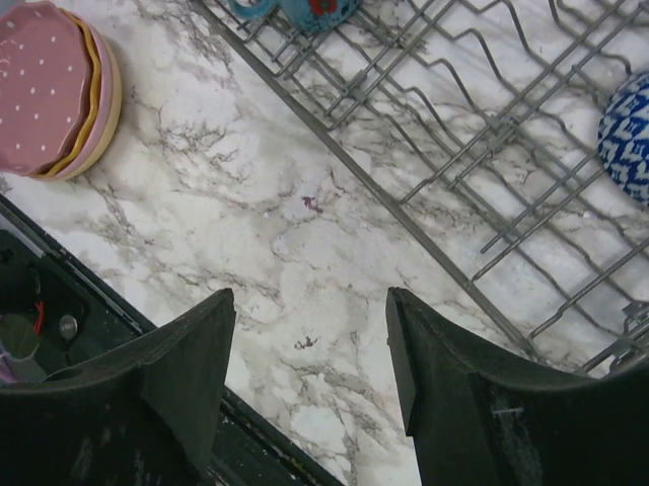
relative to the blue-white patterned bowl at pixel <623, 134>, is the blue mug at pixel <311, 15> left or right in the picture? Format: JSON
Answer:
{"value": "left"}
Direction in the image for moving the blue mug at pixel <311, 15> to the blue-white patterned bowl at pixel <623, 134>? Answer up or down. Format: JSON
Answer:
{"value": "down"}
